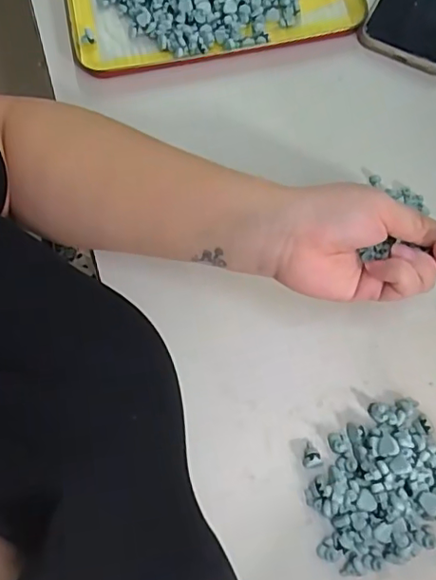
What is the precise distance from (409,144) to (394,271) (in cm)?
14.5

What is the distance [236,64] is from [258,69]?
19mm

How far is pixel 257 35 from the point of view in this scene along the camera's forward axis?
435 mm

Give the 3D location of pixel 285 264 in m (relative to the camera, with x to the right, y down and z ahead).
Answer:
(0.039, -0.016, 0.321)

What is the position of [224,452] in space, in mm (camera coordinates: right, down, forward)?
(4, 101, 355)

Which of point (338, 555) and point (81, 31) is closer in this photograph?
point (338, 555)

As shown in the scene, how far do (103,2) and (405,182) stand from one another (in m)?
0.292

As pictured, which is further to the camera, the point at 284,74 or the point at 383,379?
the point at 284,74

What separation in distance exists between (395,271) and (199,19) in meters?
0.264

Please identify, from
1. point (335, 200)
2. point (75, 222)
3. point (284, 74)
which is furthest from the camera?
point (284, 74)

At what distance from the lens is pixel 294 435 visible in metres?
0.365

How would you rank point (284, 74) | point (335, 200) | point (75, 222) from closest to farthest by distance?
point (335, 200), point (75, 222), point (284, 74)

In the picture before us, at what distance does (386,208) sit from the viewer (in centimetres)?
31.6

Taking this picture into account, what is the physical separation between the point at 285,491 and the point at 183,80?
313mm

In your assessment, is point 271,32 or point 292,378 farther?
point 271,32

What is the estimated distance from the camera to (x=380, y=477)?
13.36 inches

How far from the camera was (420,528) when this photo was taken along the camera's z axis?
1.144 feet

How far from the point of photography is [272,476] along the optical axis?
358 millimetres

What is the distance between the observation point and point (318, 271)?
0.321 m

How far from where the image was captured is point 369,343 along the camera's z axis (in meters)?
0.377

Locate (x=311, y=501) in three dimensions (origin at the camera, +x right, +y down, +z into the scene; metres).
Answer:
(0.058, 0.131, 0.356)

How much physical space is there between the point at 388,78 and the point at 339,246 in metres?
0.194

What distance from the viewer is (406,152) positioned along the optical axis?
416 mm
